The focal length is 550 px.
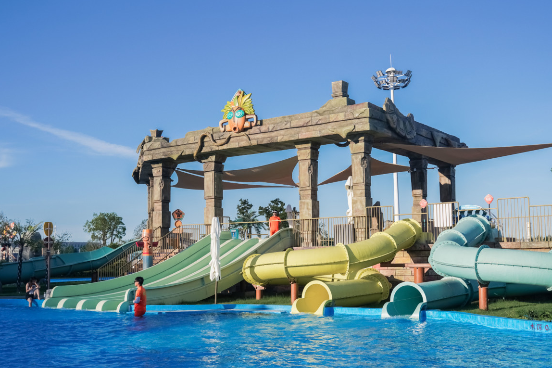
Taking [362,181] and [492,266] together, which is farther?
[362,181]

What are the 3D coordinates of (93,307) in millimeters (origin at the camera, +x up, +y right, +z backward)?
(-3818, -5638, -16927)

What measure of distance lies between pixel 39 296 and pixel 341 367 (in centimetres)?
1455

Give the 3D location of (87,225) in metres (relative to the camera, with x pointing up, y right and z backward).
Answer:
(-4.81, -21.90, -63.96)

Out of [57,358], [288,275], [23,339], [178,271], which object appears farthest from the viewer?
[178,271]

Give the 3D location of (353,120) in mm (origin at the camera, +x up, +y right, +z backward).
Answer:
(2319, 2817, -19985)

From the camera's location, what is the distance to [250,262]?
17527 mm

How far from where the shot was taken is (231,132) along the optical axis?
23210mm

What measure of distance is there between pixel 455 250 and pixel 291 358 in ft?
21.1

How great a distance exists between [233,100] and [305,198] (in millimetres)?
5564

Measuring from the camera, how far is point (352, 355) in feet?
30.0

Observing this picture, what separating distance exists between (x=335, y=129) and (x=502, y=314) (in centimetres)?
961

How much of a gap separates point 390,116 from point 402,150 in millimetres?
3089

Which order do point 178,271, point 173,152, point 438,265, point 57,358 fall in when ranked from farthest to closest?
point 173,152 → point 178,271 → point 438,265 → point 57,358

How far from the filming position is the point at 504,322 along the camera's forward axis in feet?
39.1

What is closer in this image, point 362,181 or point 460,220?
point 460,220

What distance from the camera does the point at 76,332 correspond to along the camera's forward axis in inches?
492

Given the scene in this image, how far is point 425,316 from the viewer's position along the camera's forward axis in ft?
43.6

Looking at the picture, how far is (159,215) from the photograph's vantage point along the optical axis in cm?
2566

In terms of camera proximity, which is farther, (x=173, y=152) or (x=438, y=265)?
(x=173, y=152)

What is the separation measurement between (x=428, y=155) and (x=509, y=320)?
384 inches

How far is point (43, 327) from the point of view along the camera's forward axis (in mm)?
13535

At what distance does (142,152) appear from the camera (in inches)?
1069
